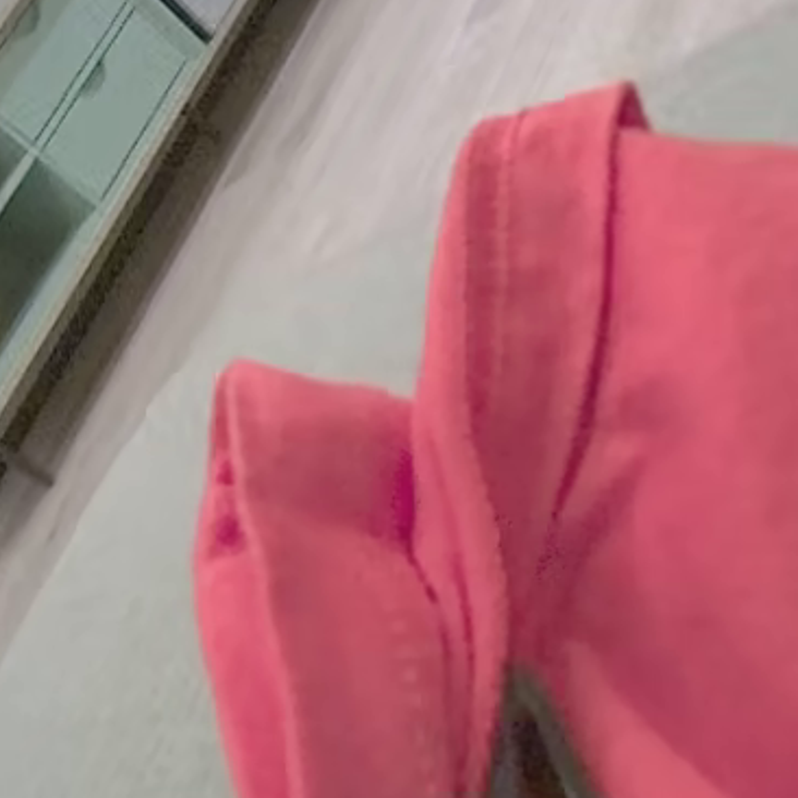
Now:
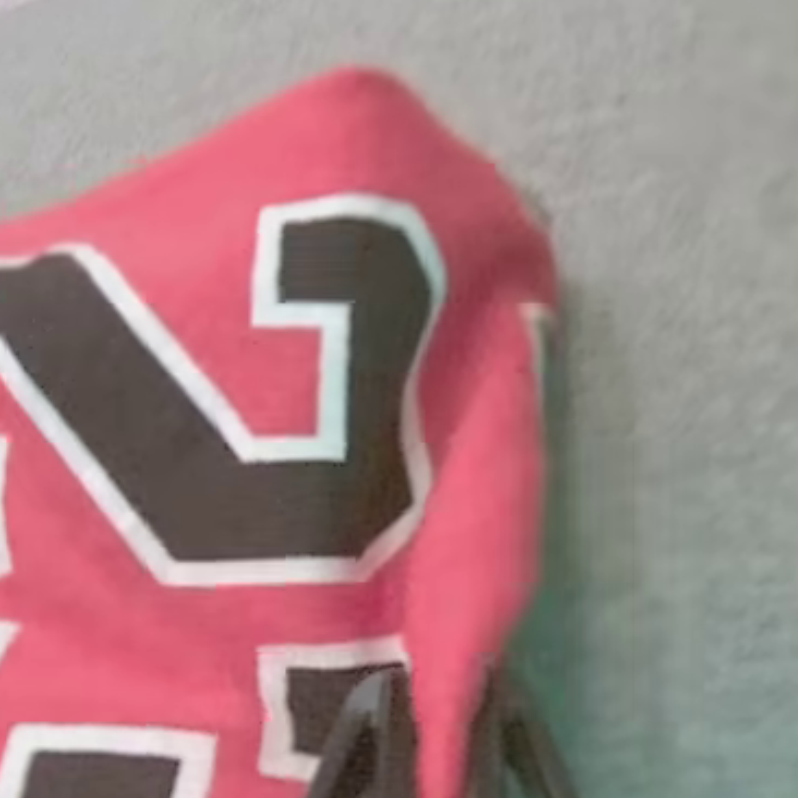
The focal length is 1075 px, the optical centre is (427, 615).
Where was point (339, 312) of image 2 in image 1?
out of view
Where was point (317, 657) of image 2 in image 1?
out of view
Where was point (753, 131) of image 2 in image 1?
out of view
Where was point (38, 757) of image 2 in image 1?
out of view
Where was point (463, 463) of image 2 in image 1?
out of view
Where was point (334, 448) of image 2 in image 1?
out of view
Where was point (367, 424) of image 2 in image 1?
out of view
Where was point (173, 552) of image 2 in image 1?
out of view
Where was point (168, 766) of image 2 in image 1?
out of view
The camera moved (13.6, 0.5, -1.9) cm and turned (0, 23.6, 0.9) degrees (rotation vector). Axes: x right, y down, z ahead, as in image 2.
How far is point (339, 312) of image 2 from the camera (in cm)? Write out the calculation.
Match in image 1: out of view, so can't triangulate
Depth by eye ≈ 10.4 cm
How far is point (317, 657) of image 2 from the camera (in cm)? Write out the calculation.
Match in image 1: out of view, so can't triangulate
Depth by eye ≈ 9.7 cm
